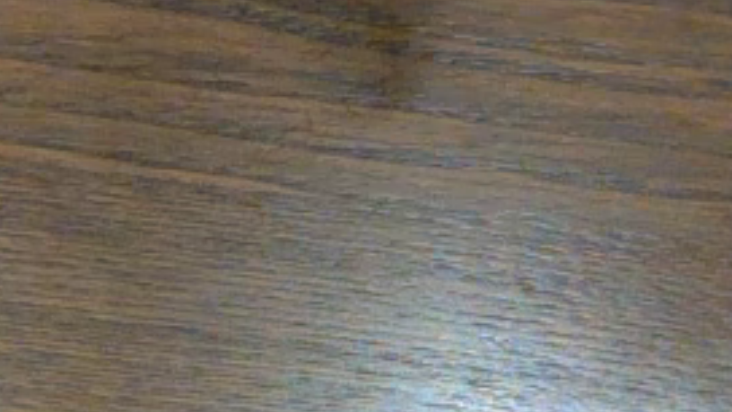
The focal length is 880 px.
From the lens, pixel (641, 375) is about 14.9 cm away.
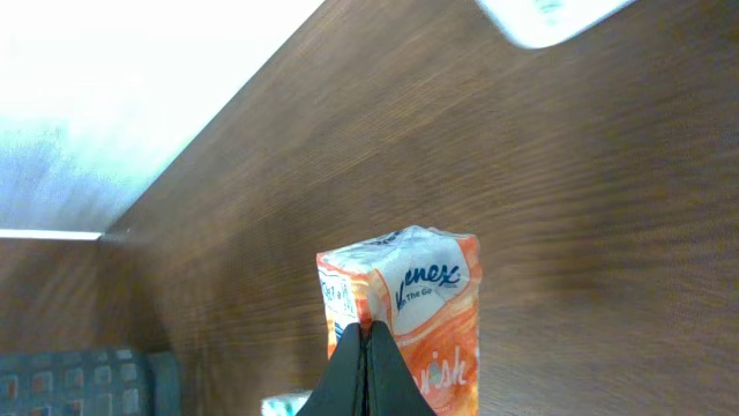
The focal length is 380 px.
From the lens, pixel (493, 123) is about 18.9 cm away.
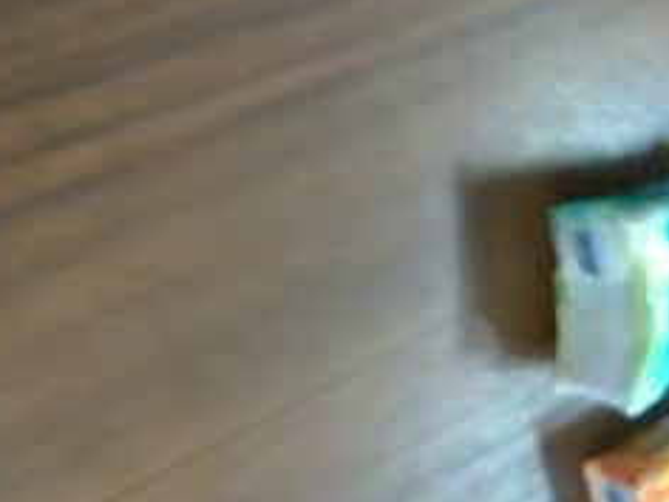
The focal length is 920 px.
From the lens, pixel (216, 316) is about 21.6 cm away.
